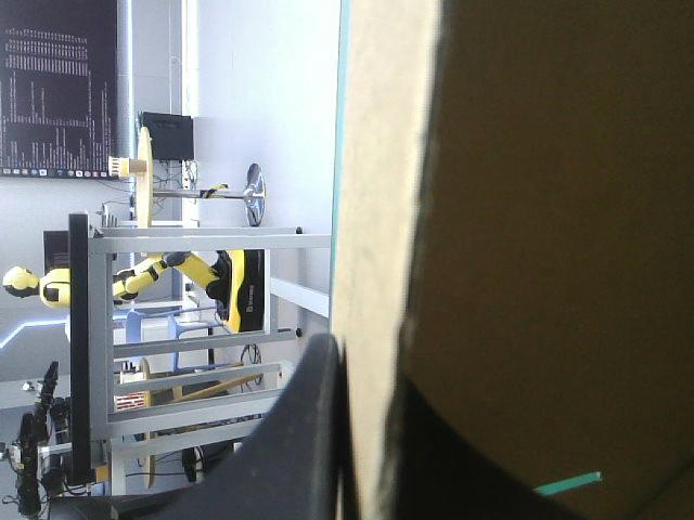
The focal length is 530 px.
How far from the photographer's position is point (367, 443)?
81 mm

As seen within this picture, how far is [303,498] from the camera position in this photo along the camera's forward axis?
6.1 cm

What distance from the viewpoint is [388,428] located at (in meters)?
0.079

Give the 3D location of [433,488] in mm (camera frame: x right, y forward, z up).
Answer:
(11, 63, -30)

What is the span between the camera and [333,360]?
10.3 cm

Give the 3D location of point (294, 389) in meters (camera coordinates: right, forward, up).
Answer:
(-0.008, 0.092, -0.027)

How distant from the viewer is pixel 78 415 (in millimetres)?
979

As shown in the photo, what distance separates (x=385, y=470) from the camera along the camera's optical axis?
0.068 m

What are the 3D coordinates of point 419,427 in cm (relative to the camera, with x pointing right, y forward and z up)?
(1.1, 7.9, -2.9)

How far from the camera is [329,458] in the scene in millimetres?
74

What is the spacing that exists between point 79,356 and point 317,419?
1.034 m

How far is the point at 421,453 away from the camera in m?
0.072

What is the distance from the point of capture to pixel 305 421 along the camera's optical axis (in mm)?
81
